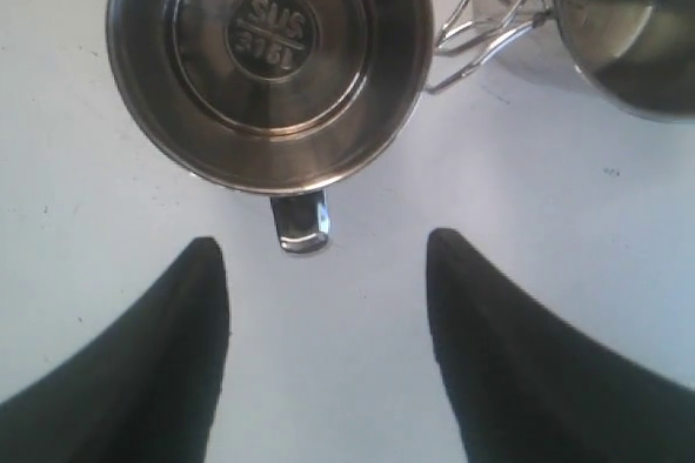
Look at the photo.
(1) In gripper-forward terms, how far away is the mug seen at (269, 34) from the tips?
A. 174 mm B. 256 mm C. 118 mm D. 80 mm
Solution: C
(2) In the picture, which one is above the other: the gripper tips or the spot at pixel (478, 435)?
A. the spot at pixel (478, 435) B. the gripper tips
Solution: B
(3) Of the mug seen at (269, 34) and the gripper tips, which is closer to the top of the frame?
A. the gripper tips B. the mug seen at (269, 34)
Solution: B
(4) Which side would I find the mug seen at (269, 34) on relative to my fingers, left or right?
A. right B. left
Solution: B
